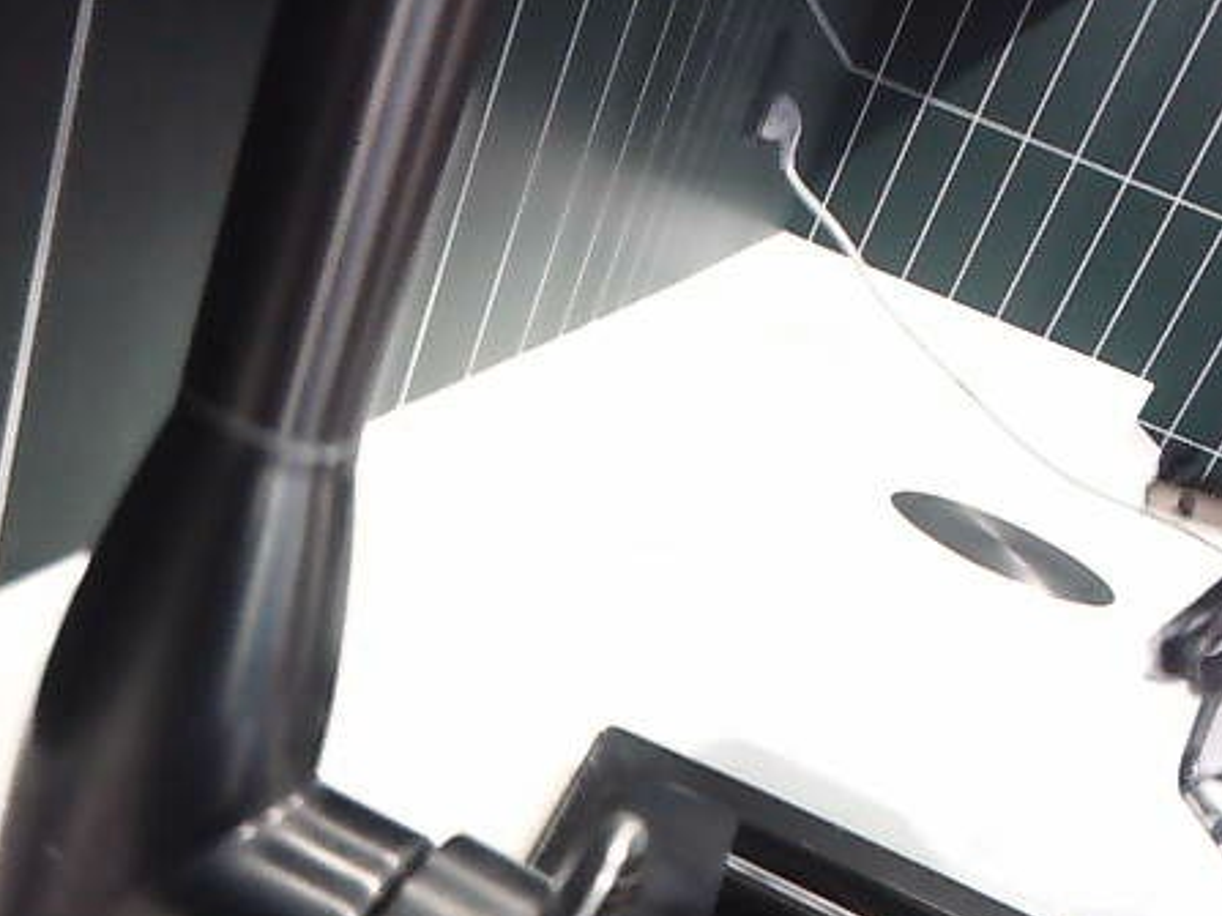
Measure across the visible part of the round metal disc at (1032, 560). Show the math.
Real span: about 16.7 cm
Edges: (891, 498), (1114, 597)
Span in pixels = sqrt((1114 - 891)^2 + (597 - 498)^2) = 244 px
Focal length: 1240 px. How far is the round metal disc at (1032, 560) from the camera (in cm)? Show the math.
Depth = focal length * real span / span in pixels = 1240 * 16.7 / 244 = 84.9 cm
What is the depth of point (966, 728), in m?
0.56
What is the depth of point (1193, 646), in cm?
25.9
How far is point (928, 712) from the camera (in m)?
0.56
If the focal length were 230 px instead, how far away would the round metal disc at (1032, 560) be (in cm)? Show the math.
Depth = focal length * real span / span in pixels = 230 * 16.7 / 244 = 15.7 cm
